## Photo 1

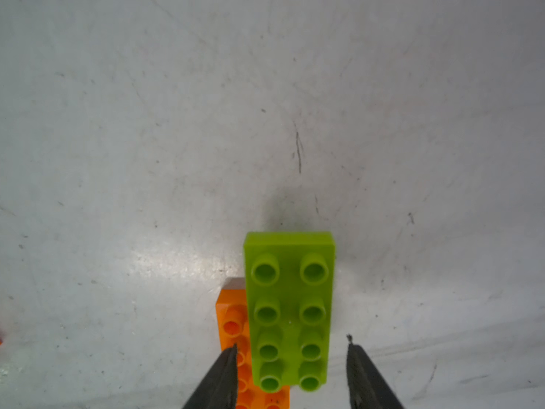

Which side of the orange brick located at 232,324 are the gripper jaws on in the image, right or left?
right
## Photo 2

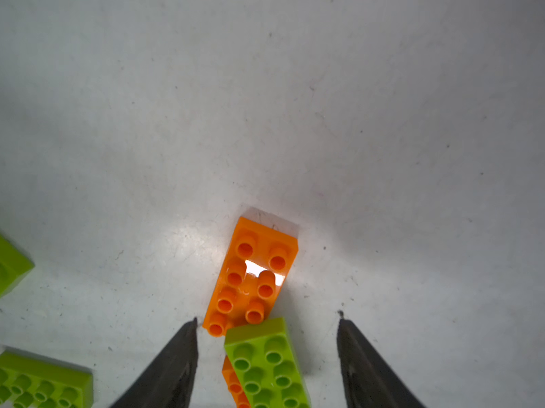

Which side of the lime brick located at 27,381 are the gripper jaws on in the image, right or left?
right
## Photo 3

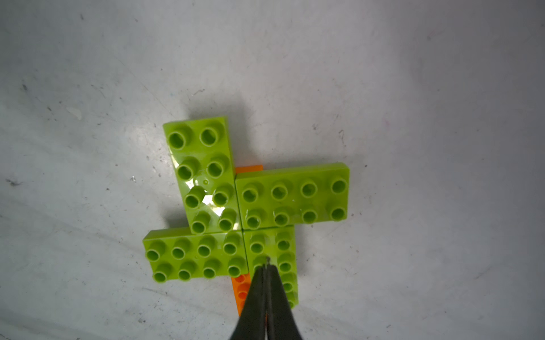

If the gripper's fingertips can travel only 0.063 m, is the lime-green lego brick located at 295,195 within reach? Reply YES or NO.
YES
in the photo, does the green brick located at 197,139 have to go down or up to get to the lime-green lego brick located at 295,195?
down
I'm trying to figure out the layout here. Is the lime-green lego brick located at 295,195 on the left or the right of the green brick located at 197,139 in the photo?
right
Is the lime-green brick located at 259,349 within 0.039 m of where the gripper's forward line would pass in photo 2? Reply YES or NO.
YES
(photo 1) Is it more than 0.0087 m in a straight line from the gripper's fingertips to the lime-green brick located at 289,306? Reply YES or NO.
YES
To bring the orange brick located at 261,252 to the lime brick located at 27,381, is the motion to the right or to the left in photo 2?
left
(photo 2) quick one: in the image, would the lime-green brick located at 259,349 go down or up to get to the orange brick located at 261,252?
up
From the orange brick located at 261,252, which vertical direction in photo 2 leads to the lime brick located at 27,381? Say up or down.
down
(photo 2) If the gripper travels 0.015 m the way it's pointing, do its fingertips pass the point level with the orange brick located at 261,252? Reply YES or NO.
NO
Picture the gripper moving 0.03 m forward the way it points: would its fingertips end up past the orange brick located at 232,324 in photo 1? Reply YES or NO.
YES
